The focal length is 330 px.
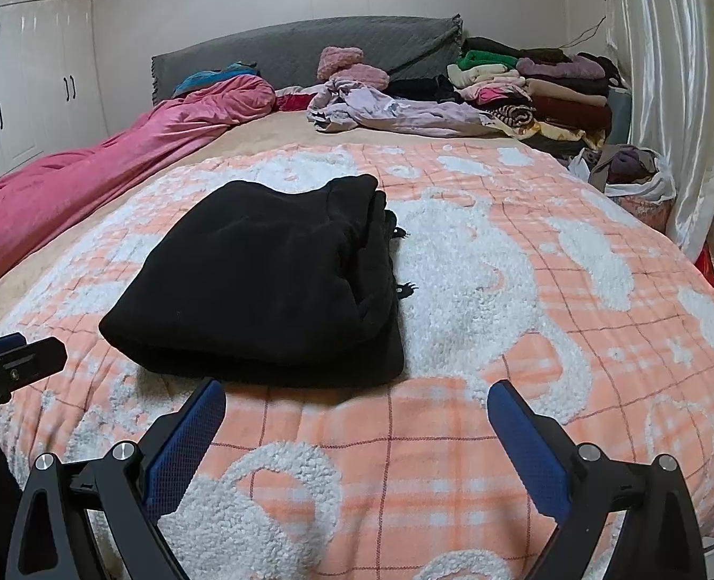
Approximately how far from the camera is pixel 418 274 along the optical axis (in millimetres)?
279

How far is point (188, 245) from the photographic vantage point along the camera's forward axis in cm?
24.1

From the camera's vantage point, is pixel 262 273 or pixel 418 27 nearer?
pixel 262 273

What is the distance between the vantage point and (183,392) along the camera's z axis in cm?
19.4

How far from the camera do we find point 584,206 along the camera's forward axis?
405 millimetres

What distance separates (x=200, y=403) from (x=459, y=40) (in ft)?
7.640

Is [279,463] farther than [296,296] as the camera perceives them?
No

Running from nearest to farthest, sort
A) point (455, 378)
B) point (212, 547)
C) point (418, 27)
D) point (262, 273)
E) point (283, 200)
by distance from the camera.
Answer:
point (212, 547), point (455, 378), point (262, 273), point (283, 200), point (418, 27)

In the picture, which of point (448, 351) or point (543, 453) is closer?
point (543, 453)

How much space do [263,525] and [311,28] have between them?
234.4 cm

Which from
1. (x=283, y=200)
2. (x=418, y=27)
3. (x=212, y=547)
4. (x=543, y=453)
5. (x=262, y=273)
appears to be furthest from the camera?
(x=418, y=27)

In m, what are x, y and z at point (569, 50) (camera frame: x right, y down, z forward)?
(1.370, -1.554, 1.326)

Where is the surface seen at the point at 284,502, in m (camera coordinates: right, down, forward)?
(-0.038, 0.113, 0.143)

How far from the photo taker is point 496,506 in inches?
5.24

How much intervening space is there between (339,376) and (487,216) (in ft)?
0.931

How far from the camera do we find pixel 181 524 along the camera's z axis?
12.5cm

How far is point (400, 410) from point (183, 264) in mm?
185

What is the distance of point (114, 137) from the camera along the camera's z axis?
1.036 meters

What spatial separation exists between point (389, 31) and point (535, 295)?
213.0cm

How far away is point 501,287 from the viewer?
254mm

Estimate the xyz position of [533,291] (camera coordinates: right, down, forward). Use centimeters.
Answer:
(15.0, 0.1, 24.8)

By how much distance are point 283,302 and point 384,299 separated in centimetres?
6.3

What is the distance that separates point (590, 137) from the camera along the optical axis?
1.293m
